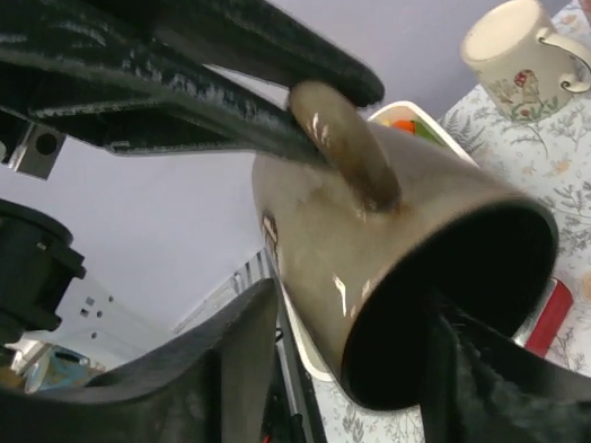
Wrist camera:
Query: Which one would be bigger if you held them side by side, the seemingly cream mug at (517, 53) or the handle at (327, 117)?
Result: The seemingly cream mug
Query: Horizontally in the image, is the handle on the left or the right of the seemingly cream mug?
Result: Left
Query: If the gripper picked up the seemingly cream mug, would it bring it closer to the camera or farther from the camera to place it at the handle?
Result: Closer
